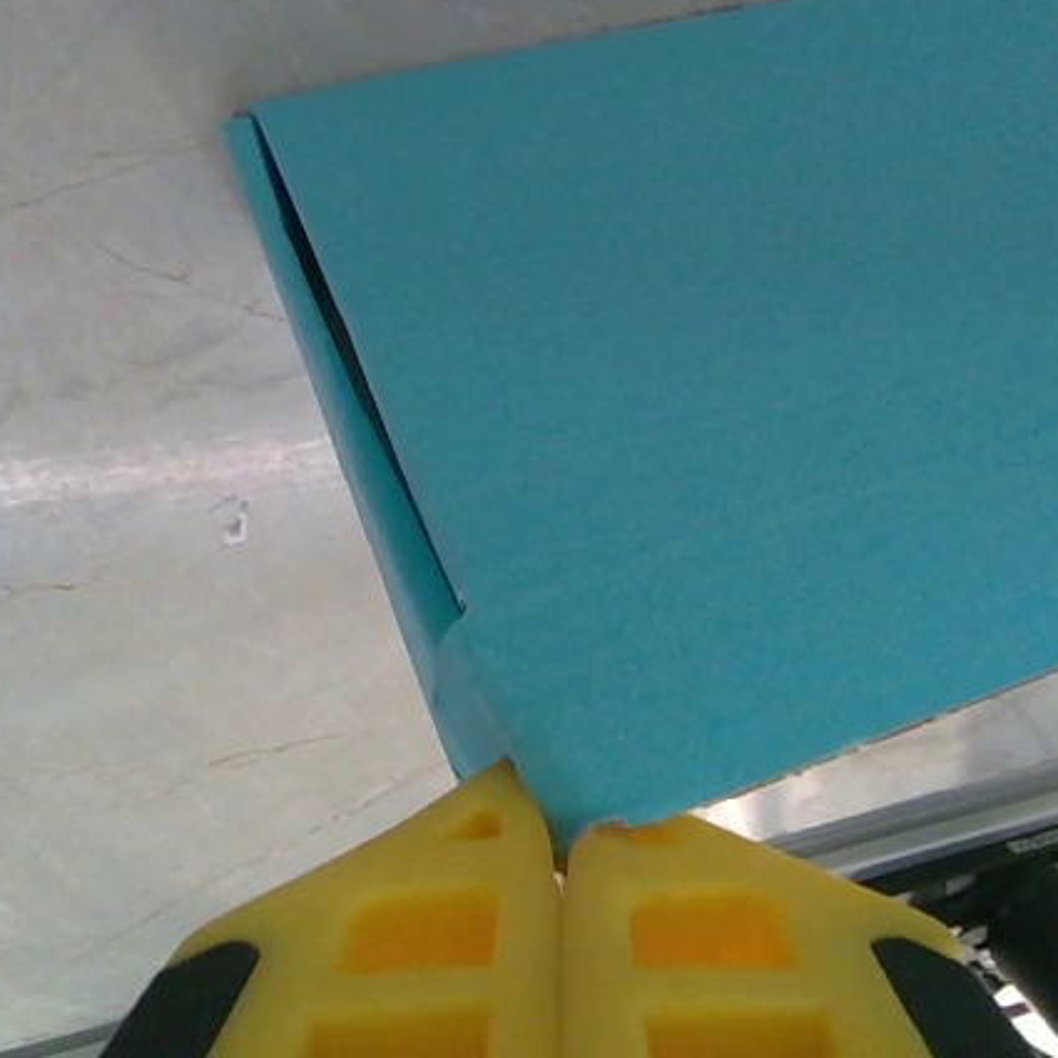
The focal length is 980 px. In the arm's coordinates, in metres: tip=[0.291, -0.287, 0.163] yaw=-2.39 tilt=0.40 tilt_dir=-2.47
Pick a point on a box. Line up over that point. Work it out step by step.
Box: pixel (842, 362)
Spot straight below the gripper: (293, 342)
Offset right in the image ≈ 0.052 m
Offset up in the image ≈ 0.028 m, after correcting for the viewing angle (in raw pixels, the point is below the landing spot)
Image right, in the arm's axes = (cos(yaw), sin(yaw)) = (cos(-2.39), sin(-2.39)) = (-0.731, -0.683)
Image up, in the arm's axes = (-sin(yaw), cos(yaw)) = (0.683, -0.731)
Move = offset right × image right + offset up × image up = 0.052 × (-0.731, -0.683) + 0.028 × (0.683, -0.731) = (-0.019, -0.056) m
Goal = tip + move = (0.291, -0.287) + (-0.019, -0.056) = (0.272, -0.343) m
Length of the move = √((-0.019)² + (-0.056)²) = 0.059 m
Lined up before moving (within 0.02 m)? 0.059 ≥ 0.02, so no
